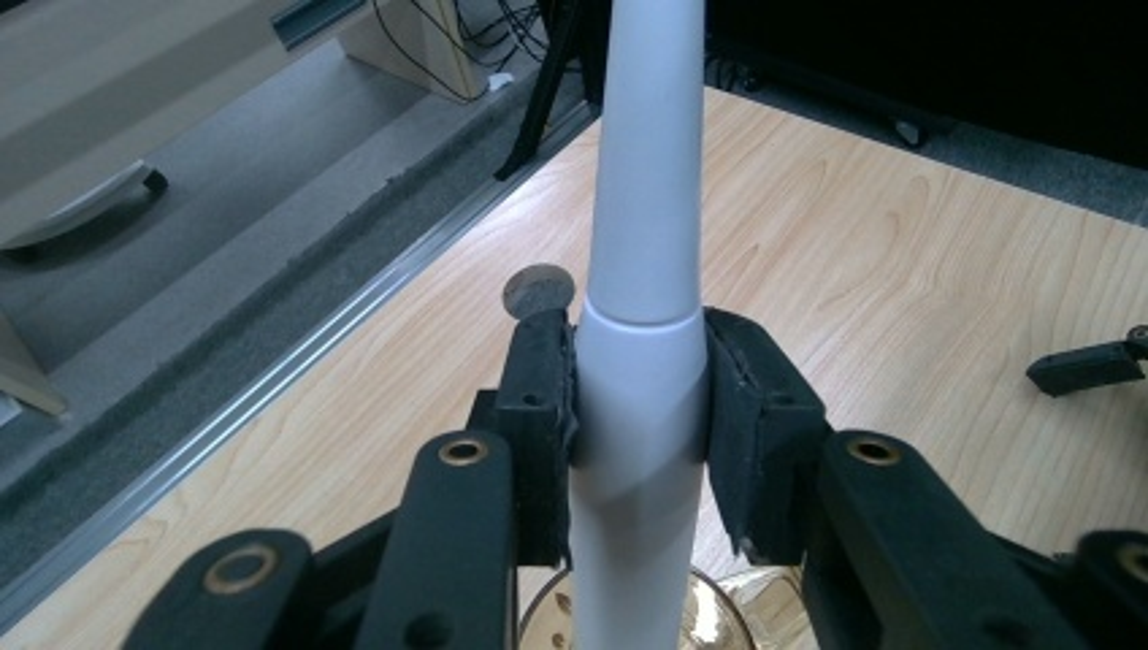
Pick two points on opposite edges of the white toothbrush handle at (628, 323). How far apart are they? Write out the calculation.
Physical size: about 1.9 cm
Edge pixels: (581, 322), (705, 327)
Size in pixels = sqrt((705 - 581)^2 + (327 - 322)^2) = 124 px
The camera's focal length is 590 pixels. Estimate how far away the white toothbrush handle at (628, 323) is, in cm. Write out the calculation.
Depth = focal length * physical size / size in pixels = 590 * 1.9 / 124 = 9.0 cm
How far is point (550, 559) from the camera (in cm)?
8.0
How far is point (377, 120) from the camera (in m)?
1.579
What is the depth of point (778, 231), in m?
0.396
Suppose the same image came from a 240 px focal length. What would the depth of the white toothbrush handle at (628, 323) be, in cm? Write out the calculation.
Depth = focal length * physical size / size in pixels = 240 * 1.9 / 124 = 3.7 cm
